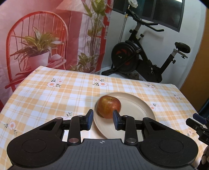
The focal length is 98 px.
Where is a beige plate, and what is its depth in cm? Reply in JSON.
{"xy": [137, 108], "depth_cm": 32.1}
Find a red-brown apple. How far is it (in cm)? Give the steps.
Pixel: (108, 106)
Edge pixels: (96, 103), (120, 111)
Size in the image = √((120 - 96)² + (111 - 103)²) = 25 px
Actual size ≈ 6.6 cm
Depth = focal length × actual size / size in the image = 98 × 6.6 / 25 = 25.9 cm
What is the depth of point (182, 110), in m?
0.355
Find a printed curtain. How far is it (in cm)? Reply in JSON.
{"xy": [39, 39], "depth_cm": 39.9}
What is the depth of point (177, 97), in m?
0.444
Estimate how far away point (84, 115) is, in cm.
27.9
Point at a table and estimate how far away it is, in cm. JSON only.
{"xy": [52, 97], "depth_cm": 30.7}
